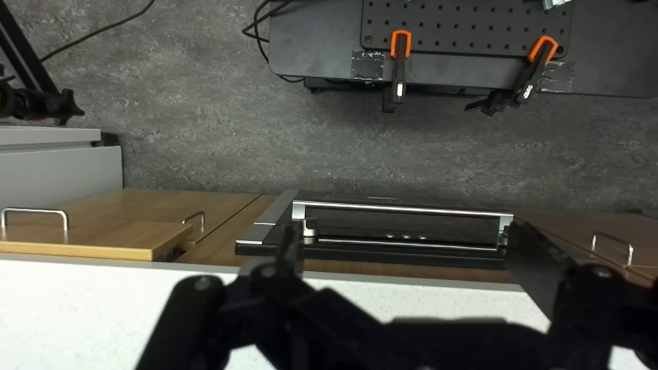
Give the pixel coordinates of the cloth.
I don't see any cloth in this image.

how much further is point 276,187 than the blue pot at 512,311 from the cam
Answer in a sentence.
No blue pot in view, so I can't say.

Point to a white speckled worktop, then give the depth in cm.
76,309, 50.4 centimetres

